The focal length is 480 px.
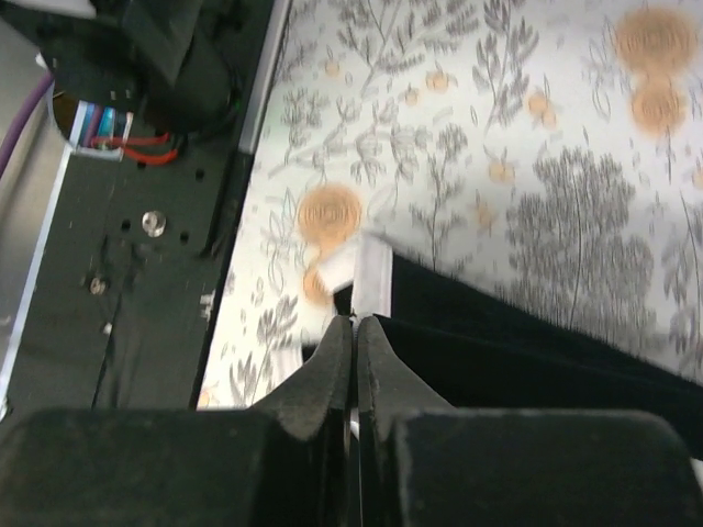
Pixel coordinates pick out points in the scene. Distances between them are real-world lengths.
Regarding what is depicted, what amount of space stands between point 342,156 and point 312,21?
0.095 metres

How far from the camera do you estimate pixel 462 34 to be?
29.6cm

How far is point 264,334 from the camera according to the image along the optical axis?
287 mm

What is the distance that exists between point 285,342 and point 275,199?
0.088m

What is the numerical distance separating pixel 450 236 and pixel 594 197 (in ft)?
0.282

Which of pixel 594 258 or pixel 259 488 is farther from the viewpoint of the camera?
pixel 594 258

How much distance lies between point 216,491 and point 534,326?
0.258 metres

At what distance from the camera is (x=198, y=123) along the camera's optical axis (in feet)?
0.933

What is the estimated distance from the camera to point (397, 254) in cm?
28.2

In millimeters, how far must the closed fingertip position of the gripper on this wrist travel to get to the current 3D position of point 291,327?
142

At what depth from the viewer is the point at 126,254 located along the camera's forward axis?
0.301m

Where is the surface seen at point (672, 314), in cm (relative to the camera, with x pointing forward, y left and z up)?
(25.9, -17.9, -2.8)

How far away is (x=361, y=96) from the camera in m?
0.299

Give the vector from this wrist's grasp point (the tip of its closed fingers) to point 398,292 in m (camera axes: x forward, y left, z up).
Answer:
(0.120, -0.025, 0.004)

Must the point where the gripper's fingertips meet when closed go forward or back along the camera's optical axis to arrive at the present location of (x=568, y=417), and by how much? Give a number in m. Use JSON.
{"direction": "back", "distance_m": 0.116}

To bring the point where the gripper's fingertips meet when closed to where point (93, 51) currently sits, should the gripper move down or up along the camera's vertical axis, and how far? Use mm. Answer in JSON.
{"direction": "up", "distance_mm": 105}

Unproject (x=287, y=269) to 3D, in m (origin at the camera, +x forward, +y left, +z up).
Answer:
(0.290, 0.039, -0.004)

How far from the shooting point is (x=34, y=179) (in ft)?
1.039

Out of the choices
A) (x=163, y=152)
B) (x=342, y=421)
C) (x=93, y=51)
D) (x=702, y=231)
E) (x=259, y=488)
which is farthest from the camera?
(x=163, y=152)

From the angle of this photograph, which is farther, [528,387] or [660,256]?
[660,256]

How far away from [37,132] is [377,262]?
248 mm

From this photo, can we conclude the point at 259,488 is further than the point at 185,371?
No

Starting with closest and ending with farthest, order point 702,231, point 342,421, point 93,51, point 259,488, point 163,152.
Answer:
point 259,488
point 342,421
point 93,51
point 702,231
point 163,152

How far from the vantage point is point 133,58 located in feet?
0.629

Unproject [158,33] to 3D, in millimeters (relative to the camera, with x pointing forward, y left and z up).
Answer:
(188, 76, 91)

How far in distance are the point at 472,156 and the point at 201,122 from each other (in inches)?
6.45

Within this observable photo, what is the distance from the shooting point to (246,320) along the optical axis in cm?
28.9
